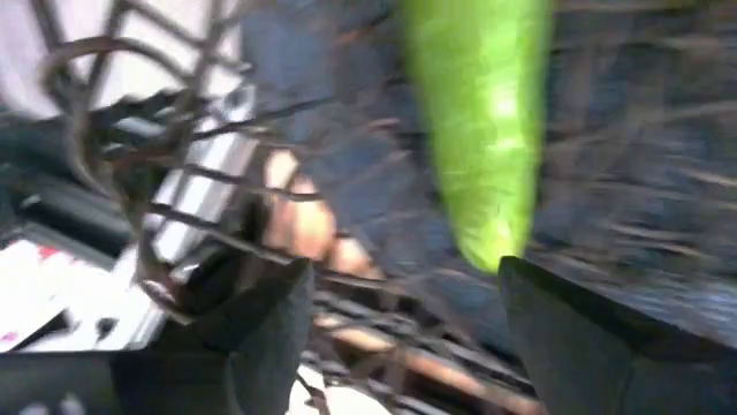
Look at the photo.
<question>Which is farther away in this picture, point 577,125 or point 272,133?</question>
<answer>point 272,133</answer>
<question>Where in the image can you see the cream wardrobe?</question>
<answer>There isn't a cream wardrobe in this view.</answer>
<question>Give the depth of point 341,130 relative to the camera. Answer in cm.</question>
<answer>18.5 centimeters</answer>
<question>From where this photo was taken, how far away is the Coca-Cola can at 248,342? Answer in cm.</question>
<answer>I'd need a view that shows the Coca-Cola can, and this one doesn't.</answer>
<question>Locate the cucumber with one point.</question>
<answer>484,128</answer>
